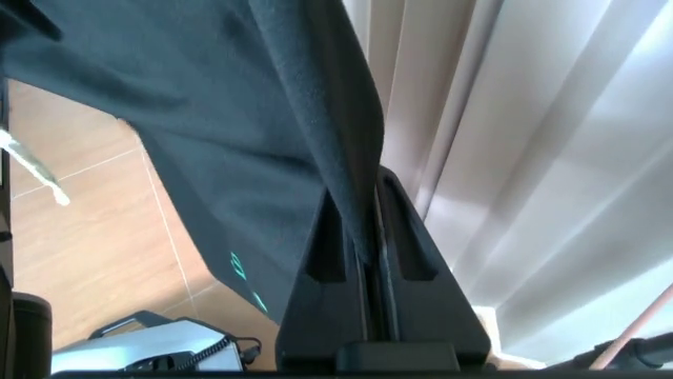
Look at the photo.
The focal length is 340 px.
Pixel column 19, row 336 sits 33 cm from the camera.
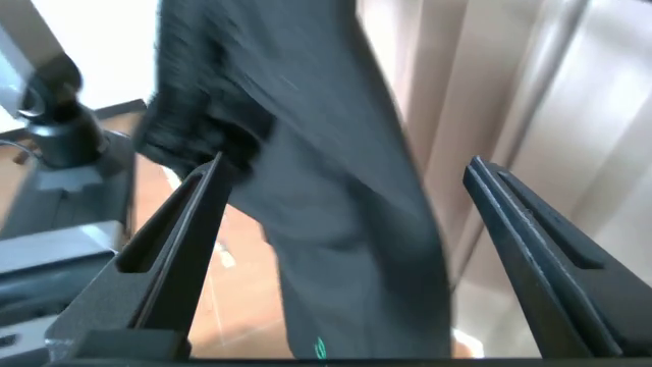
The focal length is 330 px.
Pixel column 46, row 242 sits 41 cm from the camera.
